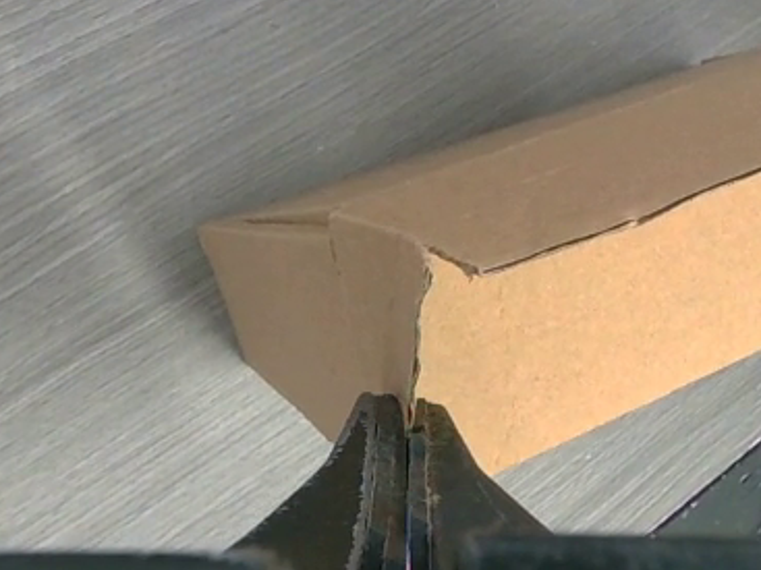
Query: Fingertips to the box near (542, 276), what's the distance?
[a] 3.9 cm
[b] 5.5 cm
Result: [a]
